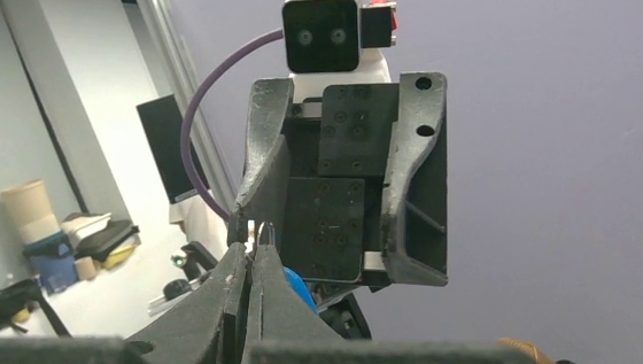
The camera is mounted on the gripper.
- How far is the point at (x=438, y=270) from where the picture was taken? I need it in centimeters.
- Roughly 22.4 centimeters.
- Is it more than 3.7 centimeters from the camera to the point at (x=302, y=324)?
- yep
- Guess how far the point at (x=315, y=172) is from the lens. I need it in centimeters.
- It's 25.7 centimeters away.
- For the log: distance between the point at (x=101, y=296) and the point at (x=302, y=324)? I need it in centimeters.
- Just about 309.4 centimeters.
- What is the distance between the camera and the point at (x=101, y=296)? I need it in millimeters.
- That's 2815 millimeters.
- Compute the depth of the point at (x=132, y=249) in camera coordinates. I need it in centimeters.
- 312.7 centimeters or so.
